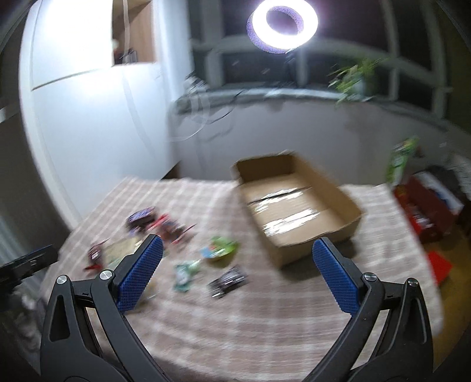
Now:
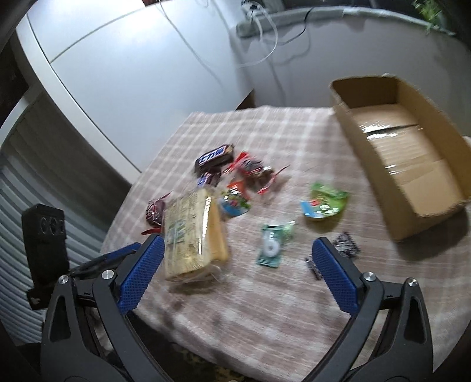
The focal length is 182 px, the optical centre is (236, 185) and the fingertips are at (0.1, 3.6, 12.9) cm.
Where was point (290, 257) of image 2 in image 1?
[197, 284]
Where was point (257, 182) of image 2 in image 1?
[172, 236]
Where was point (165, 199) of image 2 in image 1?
[104, 244]
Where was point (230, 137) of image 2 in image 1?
[155, 202]
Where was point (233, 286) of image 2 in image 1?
[158, 306]
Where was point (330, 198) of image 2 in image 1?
[223, 245]
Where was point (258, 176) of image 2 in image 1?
[173, 232]
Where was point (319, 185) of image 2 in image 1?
[217, 237]
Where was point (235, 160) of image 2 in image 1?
[158, 220]
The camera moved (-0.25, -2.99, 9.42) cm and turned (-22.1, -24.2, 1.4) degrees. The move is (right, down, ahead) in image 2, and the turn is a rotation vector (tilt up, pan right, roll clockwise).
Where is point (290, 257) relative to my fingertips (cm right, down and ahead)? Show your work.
Same point in image 1: (197, 284)
Lens distortion: too large to triangulate
Depth by eye: about 17.2 cm
Right of the camera: about 5.6 cm
Down from the camera: about 7.4 cm
Offset = (right, down, depth) - fingertips = (5.6, 7.4, 17.2) - (0.1, 3.6, 12.9) = (5.5, 3.8, 4.3) cm
Between the fingers? no
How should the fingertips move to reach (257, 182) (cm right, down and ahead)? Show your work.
Same point in image 1: (172, 236)
Lens distortion: too large to triangulate
Depth by eye: about 23.7 cm
Right of the camera = (x - centre x) * depth / focal length = (257 - 236) * 23.7 / 182 = 2.7 cm
Down from the camera = (y - centre y) * depth / focal length = (182 - 185) * 23.7 / 182 = -0.4 cm
Offset = (right, down, depth) - fingertips = (2.7, -0.4, 23.7) - (0.1, 3.6, 12.9) = (2.6, -4.0, 10.8) cm
Between the fingers? no
